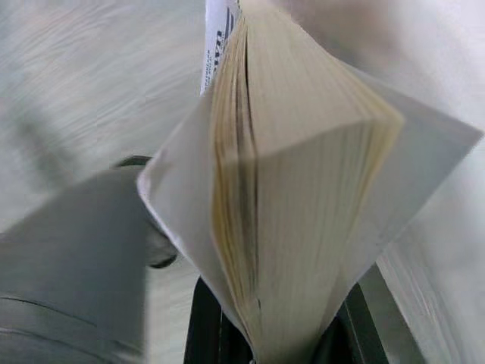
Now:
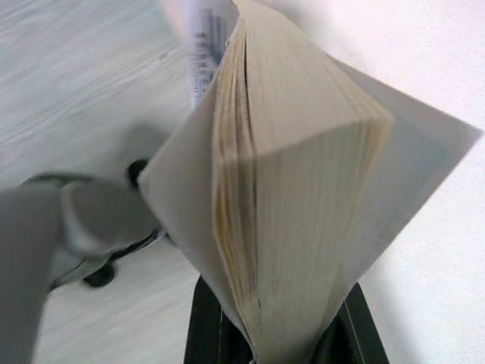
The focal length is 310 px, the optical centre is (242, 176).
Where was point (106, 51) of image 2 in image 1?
[189, 36]
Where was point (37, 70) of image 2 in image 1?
[126, 56]
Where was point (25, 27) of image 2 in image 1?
[118, 15]
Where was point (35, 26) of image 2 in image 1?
[127, 14]
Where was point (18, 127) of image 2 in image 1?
[107, 110]
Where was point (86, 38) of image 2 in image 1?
[171, 23]
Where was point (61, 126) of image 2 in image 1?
[144, 110]
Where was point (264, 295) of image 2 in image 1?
moved
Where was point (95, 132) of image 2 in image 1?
[174, 116]
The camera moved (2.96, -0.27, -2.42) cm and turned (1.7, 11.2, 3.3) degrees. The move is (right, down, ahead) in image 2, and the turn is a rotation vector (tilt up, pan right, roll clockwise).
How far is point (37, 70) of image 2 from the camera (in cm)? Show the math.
Match in image 1: (126, 56)
Lens distortion: small
Corrected for the turn = (126, 56) rotated by (-1.7, -11.2, -3.3) degrees = (45, 64)
Parallax in x = 45 - 37 = 8 px, too small to triangulate
Estimated depth ≈ 59.7 cm
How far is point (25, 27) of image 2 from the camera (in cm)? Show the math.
Match in image 1: (118, 15)
Lens distortion: small
Corrected for the turn = (118, 15) rotated by (-1.7, -11.2, -3.3) degrees = (33, 20)
Parallax in x = 33 - 25 = 8 px, too small to triangulate
Estimated depth ≈ 57.3 cm
